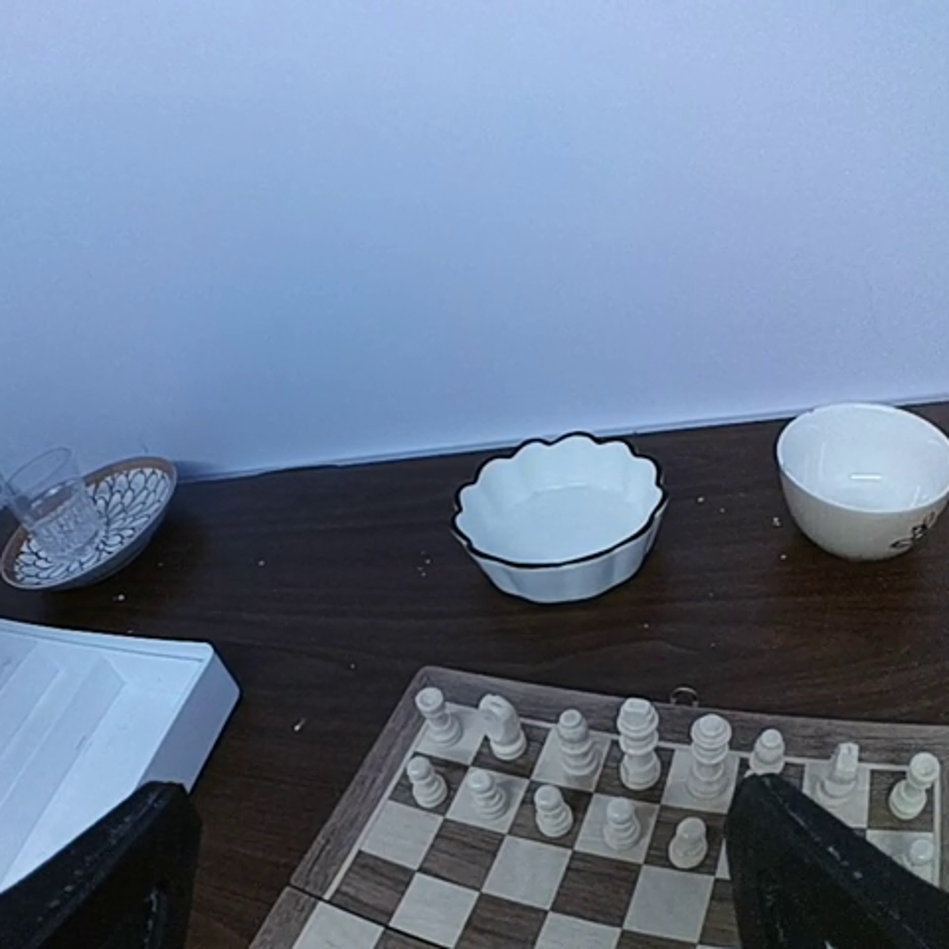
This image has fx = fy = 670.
Work out how far left or right the plain white bowl @ x=870, y=473 is from the claw. Measure in cm. Number only. Count right as positive.
+27.6
Compute the displacement from the fingertips to the board @ x=400, y=874 in the end-effector frame. Measure in cm. Number only. Use signs: + is right and down and forward.
[-2.5, +17.7, +10.1]
Still short of the plain white bowl @ x=870, y=473 after the jaws advance 20 centimetres straight ahead? Reply YES or NO.
YES
